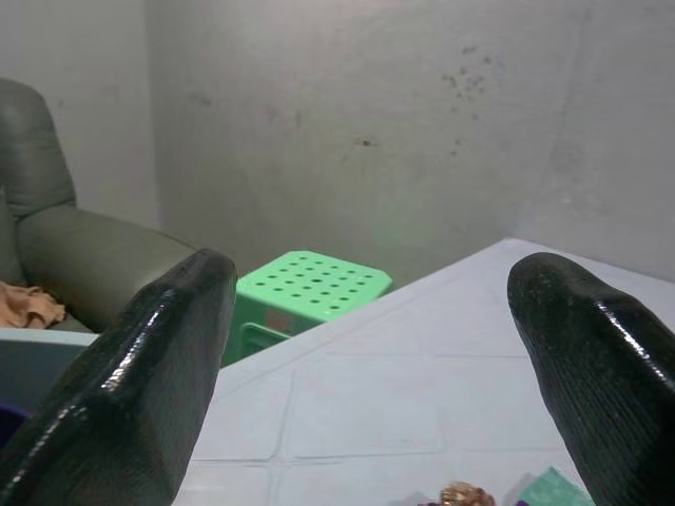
Which is closer to the camera if you compare the surface at (x=465, y=441) and the surface at (x=74, y=308)? -> the surface at (x=465, y=441)
the depth at the surface at (x=408, y=188), in millimetres? -> 879 millimetres
Can you tell how far the surface at (x=327, y=468) is from the camera, in millimetres? -> 246 millimetres
What is the distance between the camera and the surface at (x=286, y=452), in millimetres? -> 253 millimetres
Find the distance between the surface at (x=262, y=486) and the camera. Measure in millimetres. -> 230 millimetres
From the camera, how far is the surface at (x=186, y=268), in millimetres? -> 85 millimetres
Could you work out the distance between the surface at (x=186, y=268) and the surface at (x=262, y=486), in millimetres? -> 191 millimetres
Estimate the true distance between the surface at (x=465, y=441) and the surface at (x=327, y=468). Measure in millimetres. -> 97 millimetres
